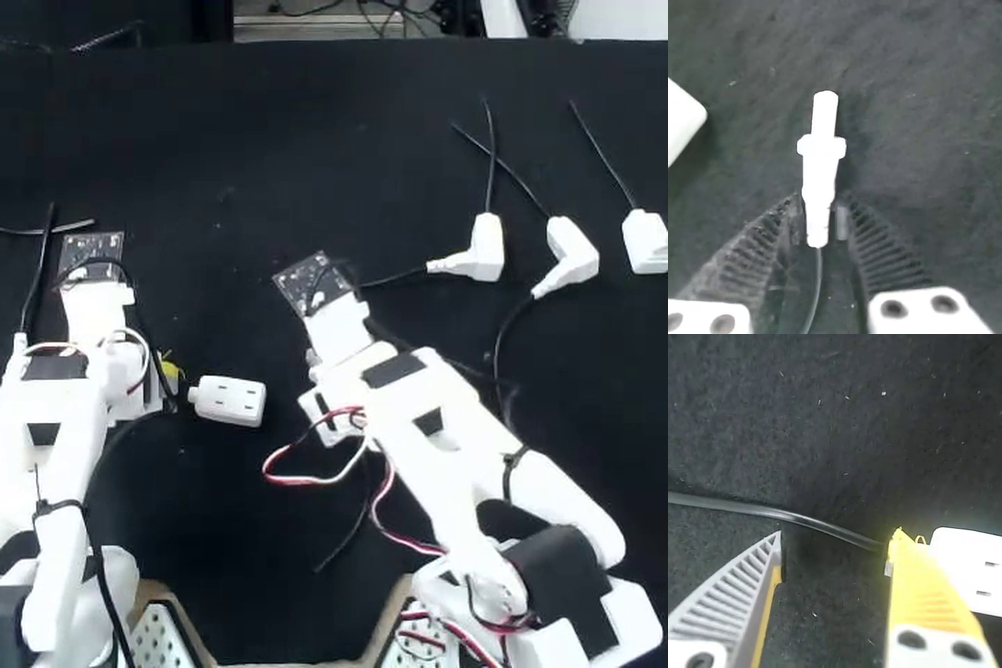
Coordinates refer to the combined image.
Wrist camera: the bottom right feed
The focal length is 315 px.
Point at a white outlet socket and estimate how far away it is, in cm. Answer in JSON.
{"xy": [993, 574], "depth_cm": 12.1}
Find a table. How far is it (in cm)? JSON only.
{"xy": [846, 417], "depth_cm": 13.0}
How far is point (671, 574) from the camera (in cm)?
13.6
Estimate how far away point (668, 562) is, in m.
0.135
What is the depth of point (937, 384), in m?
0.130
